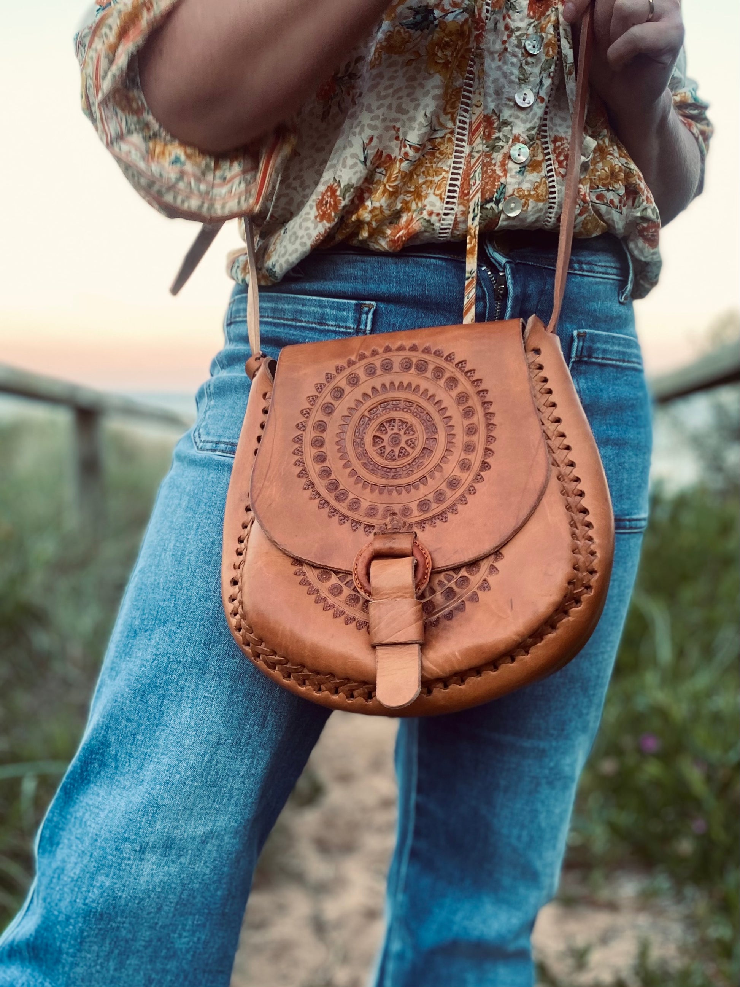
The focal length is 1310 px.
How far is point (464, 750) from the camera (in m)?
1.035
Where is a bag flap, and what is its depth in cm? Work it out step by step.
Location: (402, 444)
Edge pixels: (254, 477), (535, 414)
Apparent span = √((535 − 254)² + (477 − 414)²) = 288 px
Real span ≈ 18.7 cm
Distance from the camera = focal length × real span / apparent span = 1310 × 18.7 / 288 = 85.1 cm
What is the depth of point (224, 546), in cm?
84.1
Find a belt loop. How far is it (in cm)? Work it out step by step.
Location: (629, 276)
Edge pixels: (623, 240), (626, 303)
Apparent span = √((626 − 623)² + (303 − 240)²) = 63 px
Real span ≈ 4.6 cm
Distance from the camera = focal length × real span / apparent span = 1310 × 4.6 / 63 = 95.7 cm
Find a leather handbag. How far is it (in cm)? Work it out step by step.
Location: (420, 509)
Edge pixels: (331, 707), (587, 16)
Apparent span = √((587 − 331)² + (707 − 16)²) = 737 px
Real span ≈ 46.7 cm
Distance from the camera = focal length × real span / apparent span = 1310 × 46.7 / 737 = 83.0 cm
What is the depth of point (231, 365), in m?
0.915
